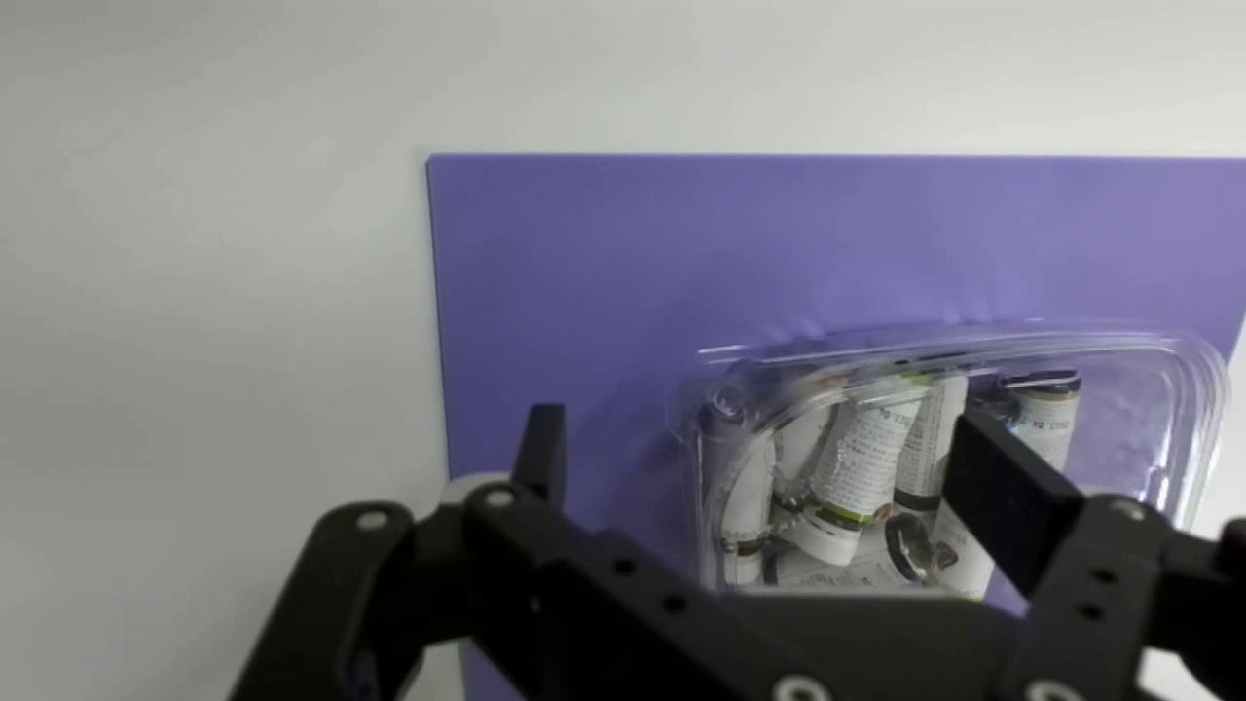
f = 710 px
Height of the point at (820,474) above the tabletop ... 3 centimeters
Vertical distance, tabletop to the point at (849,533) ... 5 centimeters
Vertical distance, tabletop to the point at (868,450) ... 4 centimeters
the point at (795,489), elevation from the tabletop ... 2 centimeters
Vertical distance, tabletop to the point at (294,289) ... 0 centimeters
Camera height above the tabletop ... 24 centimeters
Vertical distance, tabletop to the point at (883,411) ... 4 centimeters
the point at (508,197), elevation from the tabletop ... 0 centimeters
